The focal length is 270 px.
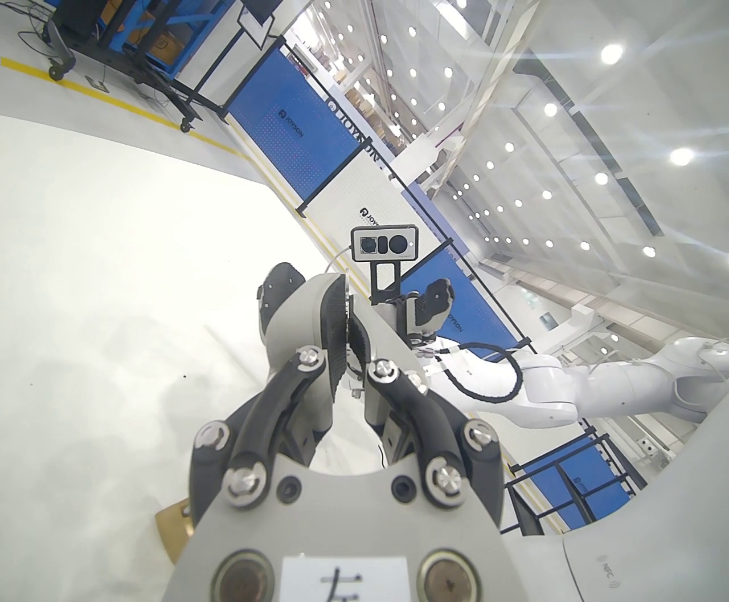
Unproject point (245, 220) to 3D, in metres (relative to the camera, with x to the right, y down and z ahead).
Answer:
(-0.213, -0.157, 0.523)

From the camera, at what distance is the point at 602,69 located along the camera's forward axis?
104.96 inches

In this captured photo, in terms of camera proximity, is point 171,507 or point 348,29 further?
point 348,29

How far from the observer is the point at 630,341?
14.732 ft

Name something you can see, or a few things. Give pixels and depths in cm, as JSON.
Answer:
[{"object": "lock", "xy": [171, 521], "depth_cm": 16.2}]

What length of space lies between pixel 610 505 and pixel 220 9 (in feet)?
20.47

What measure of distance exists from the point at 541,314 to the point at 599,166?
10.027 ft

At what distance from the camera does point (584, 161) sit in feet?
12.06

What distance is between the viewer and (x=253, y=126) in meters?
3.02

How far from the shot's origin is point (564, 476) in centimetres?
159.2

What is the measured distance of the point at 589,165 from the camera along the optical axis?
3.65 m

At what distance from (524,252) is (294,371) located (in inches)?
291.96

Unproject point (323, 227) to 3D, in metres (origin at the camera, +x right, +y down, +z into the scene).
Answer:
(-0.364, -0.865, 3.206)

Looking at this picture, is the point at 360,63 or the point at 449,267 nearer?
the point at 449,267

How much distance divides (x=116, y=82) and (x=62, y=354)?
9.317 ft

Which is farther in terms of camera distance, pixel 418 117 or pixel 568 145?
pixel 418 117

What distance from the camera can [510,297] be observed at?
5.87 metres

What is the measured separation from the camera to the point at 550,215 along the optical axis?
5.02 metres
